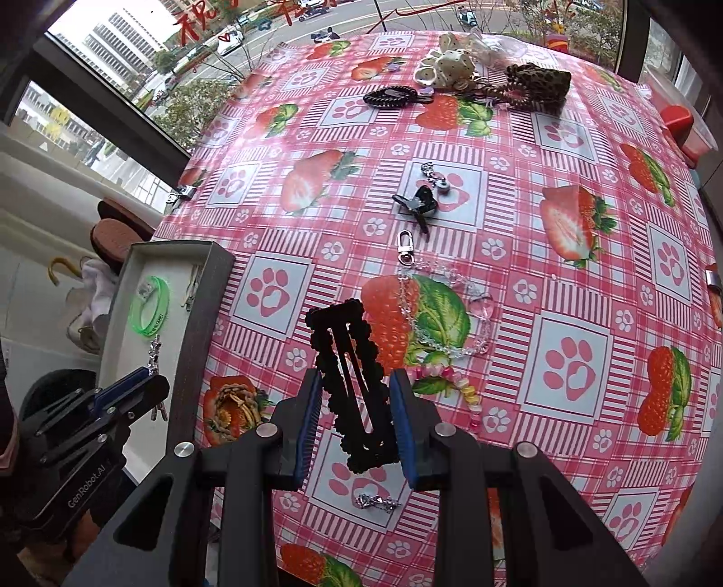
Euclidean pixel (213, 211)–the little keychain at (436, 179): 266 mm
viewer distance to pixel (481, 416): 166 mm
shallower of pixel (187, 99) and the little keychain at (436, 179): the little keychain at (436, 179)
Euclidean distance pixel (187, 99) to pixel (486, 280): 5258 mm
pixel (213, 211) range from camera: 305 mm
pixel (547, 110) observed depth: 204 mm
